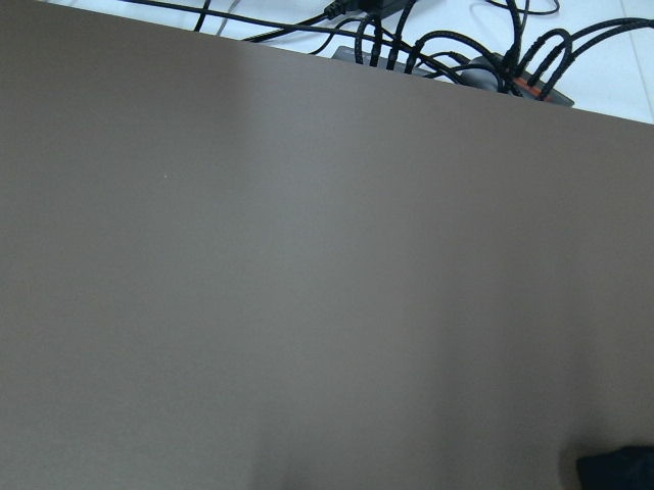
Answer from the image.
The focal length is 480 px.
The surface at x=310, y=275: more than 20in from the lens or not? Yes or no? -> no
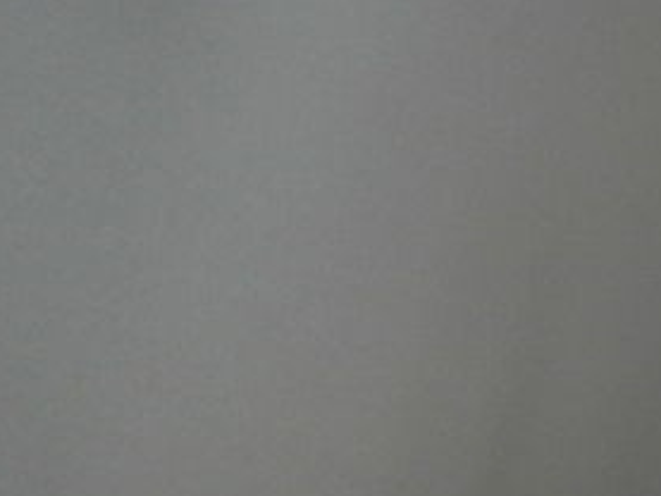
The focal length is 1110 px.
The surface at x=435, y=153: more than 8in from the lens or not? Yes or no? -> yes
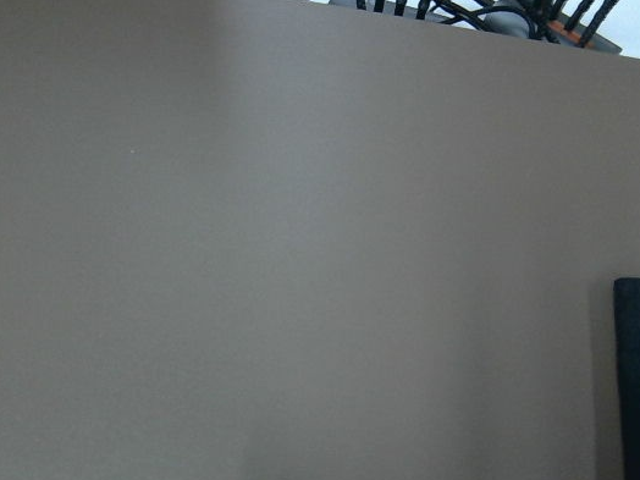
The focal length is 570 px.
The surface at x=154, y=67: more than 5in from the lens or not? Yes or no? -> yes
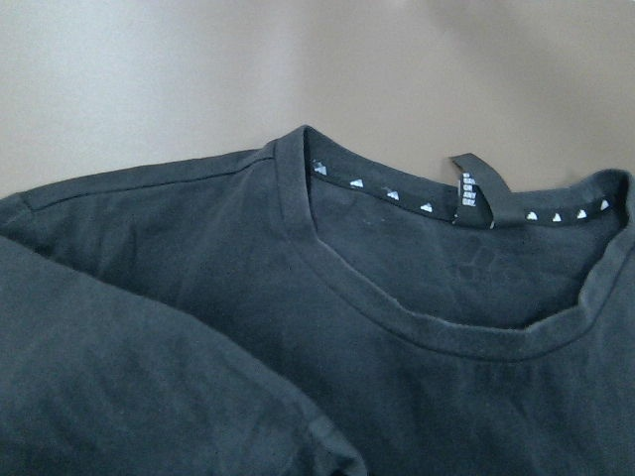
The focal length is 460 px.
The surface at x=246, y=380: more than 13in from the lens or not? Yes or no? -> no
